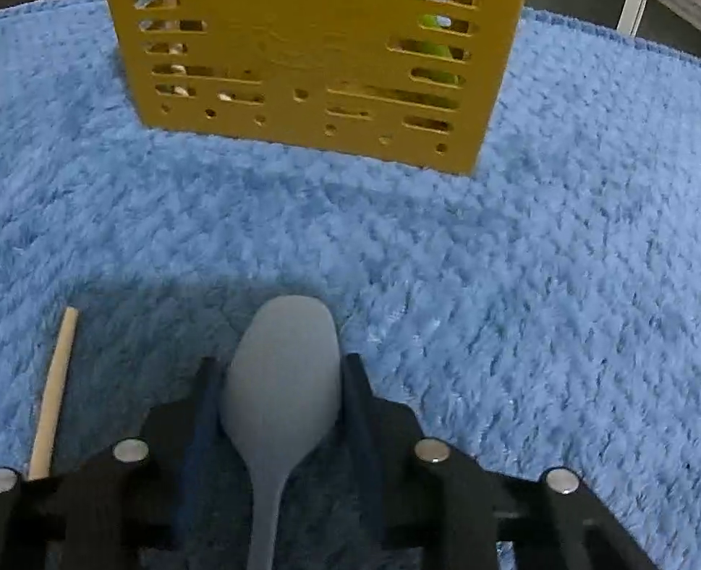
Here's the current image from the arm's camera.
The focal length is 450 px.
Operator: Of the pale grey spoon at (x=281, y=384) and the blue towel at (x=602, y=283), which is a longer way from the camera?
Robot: The blue towel is the more distant one.
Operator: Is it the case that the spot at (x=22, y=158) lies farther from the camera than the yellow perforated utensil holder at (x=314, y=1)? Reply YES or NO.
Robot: YES
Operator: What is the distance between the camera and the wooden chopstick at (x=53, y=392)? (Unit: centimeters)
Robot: 11.0 cm or so.
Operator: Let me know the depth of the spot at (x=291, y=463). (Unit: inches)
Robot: That's 4.1 in.
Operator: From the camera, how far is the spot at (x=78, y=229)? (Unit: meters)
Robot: Roughly 0.145 m from the viewpoint.
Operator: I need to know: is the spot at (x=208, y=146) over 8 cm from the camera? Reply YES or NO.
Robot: YES
